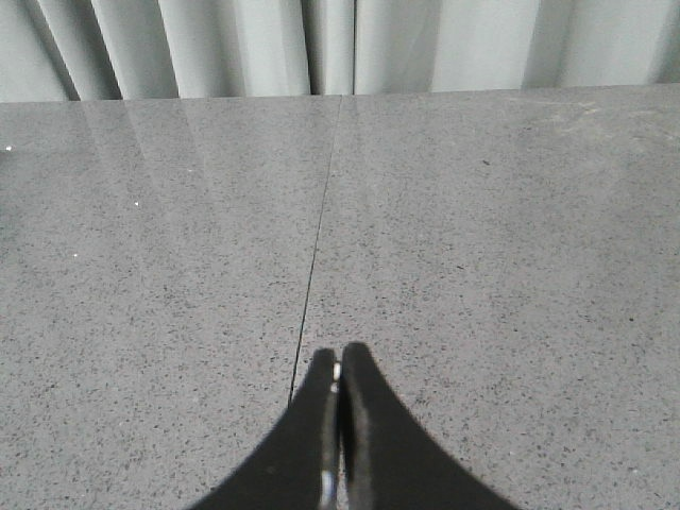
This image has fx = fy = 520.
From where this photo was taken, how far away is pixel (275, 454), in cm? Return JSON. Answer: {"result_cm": 7.3}
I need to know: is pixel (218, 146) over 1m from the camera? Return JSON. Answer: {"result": false}
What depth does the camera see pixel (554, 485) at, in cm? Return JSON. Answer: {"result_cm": 28.8}
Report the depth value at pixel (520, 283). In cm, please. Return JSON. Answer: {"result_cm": 41.1}
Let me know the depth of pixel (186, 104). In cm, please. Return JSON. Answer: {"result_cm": 72.7}
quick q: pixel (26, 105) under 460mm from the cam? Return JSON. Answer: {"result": false}
